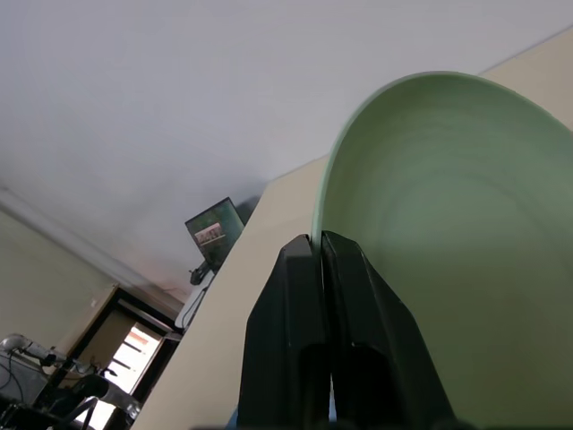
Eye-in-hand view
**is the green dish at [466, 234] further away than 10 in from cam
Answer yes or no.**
No

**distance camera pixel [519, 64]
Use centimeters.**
Close to 47.1 cm.

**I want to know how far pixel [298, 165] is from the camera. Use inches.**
About 32.6 in from the camera.

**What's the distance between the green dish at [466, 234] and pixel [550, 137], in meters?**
Roughly 0.064 m.

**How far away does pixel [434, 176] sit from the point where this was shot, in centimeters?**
I'd say 14.8 cm.

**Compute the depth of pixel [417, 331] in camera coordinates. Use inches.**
Pixel [417, 331] sits about 2.6 in away.

